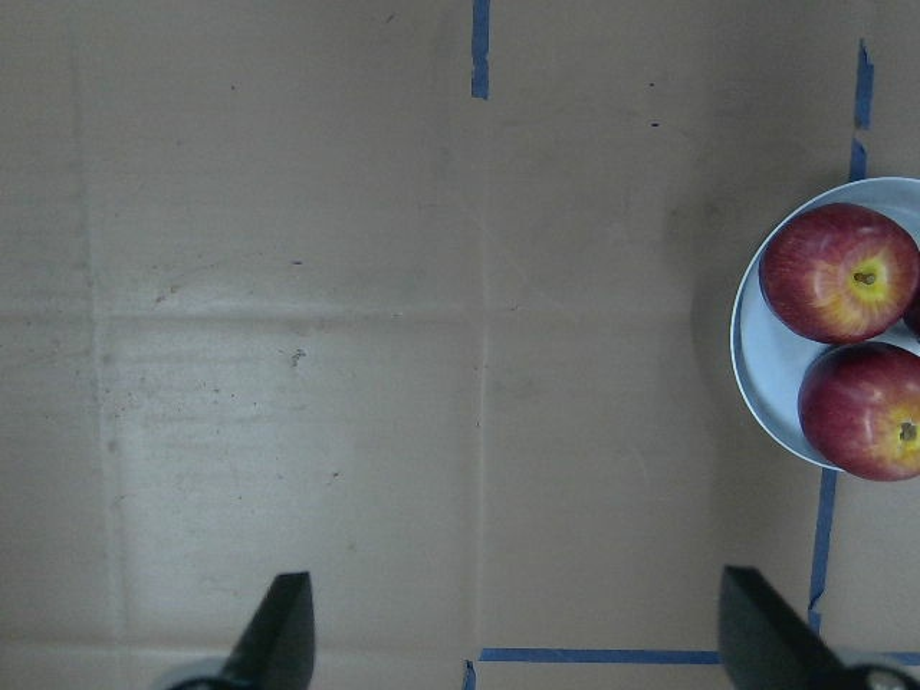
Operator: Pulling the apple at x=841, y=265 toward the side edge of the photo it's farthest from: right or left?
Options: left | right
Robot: left
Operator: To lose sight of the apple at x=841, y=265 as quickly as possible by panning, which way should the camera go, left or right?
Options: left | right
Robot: left
